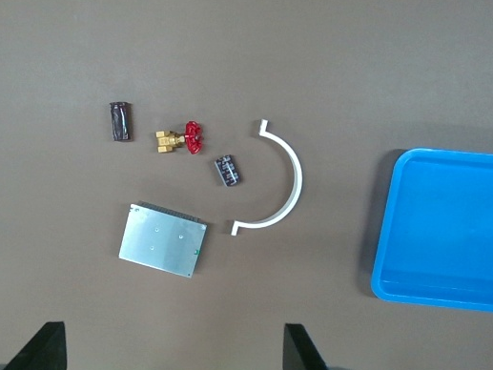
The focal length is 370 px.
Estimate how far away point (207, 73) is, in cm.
59.9
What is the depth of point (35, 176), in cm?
64.8
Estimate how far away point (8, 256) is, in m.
0.68
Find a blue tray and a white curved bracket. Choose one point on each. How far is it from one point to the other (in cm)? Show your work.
Blue tray: pixel (437, 257), depth ≈ 64.3 cm
White curved bracket: pixel (297, 188), depth ≈ 61.0 cm
Gap in the image plane ≈ 28.3 cm
Depth gap = 64.3 - 61.0 = 3.3 cm
Distance = sqrt(gap in the image plane^2 + depth gap^2) = sqrt(28.3^2 + 3.3^2) = 28.5 cm
